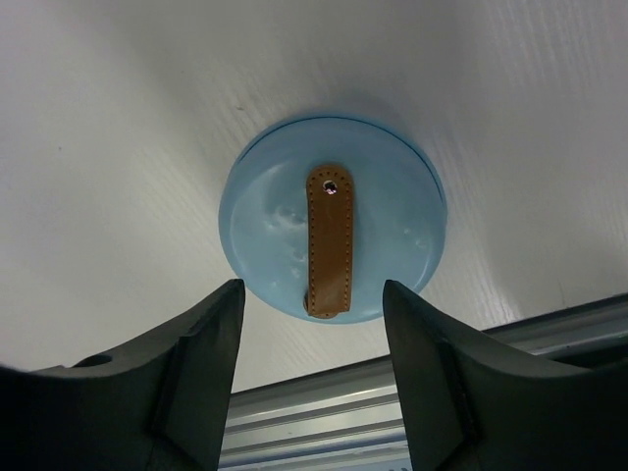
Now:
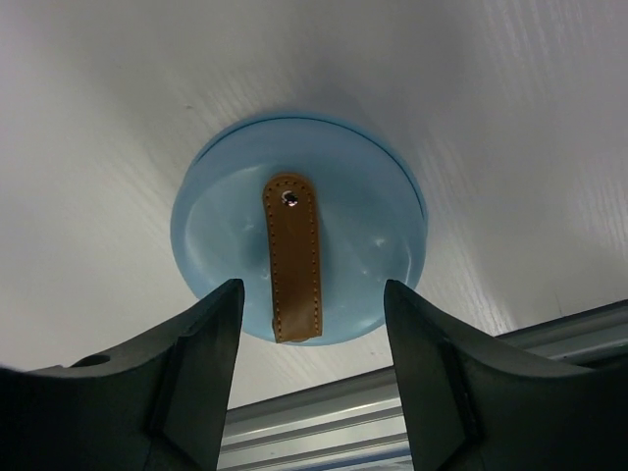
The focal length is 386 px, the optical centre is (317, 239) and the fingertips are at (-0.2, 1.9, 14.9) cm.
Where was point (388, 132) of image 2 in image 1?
[413, 131]
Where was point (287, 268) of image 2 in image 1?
[323, 248]
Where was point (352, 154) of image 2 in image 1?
[385, 149]
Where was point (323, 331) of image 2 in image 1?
[350, 307]
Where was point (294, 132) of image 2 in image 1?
[334, 130]
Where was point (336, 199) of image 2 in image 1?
[370, 189]
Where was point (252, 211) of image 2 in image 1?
[294, 199]
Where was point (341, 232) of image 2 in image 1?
[374, 218]
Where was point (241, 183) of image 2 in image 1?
[285, 175]
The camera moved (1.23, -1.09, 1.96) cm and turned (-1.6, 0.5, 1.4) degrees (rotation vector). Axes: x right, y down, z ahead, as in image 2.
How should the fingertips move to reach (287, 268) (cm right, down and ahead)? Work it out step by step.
Match in image 1: (323, 248)
Lens distortion: small
Without the rotation = (323, 248) rotated by (1.6, -0.5, -1.4) degrees = (320, 237)
Parallax in x = 320 - 287 = 33 px
Pixels from centre = 320 - 317 = 3 px
Depth = (focal length * move right - pixels from centre * move ahead) / parallax = (386 * 1.23 - 3 * 1.96) / 33 = (474.78 - 5.88) / 33 = 468.9 / 33 = 14.2 cm
Right of the camera = (x - centre x) * depth / focal length = (287 - 317) * 14.2 / 386 = -1.1 cm
Down from the camera = (y - centre y) * depth / focal length = (268 - 239) * 14.2 / 386 = 1.1 cm
Offset = (right, down, depth) - fingertips = (-1.1, 1.1, 14.2) - (-0.2, 1.9, 14.9) = (-0.9, -0.8, -0.7) cm
Between the fingers? maybe
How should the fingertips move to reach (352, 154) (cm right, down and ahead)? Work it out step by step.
Match in image 1: (385, 149)
Lens distortion: small
Without the rotation = (385, 149) rotated by (1.6, -0.5, -1.4) degrees = (380, 136)
Parallax in x = 380 - 352 = 28 px
Pixels from centre = 380 - 317 = 63 px
Depth = (focal length * move right - pixels from centre * move ahead) / parallax = (386 * 1.23 - 63 * 1.96) / 28 = (474.78 - 123.48) / 28 = 351.3 / 28 = 12.5 cm
Right of the camera = (x - centre x) * depth / focal length = (352 - 317) * 12.5 / 386 = 1.1 cm
Down from the camera = (y - centre y) * depth / focal length = (154 - 239) * 12.5 / 386 = -2.8 cm
Offset = (right, down, depth) - fingertips = (1.1, -2.8, 12.5) - (-0.2, 1.9, 14.9) = (1.3, -4.7, -2.4) cm
Between the fingers? no
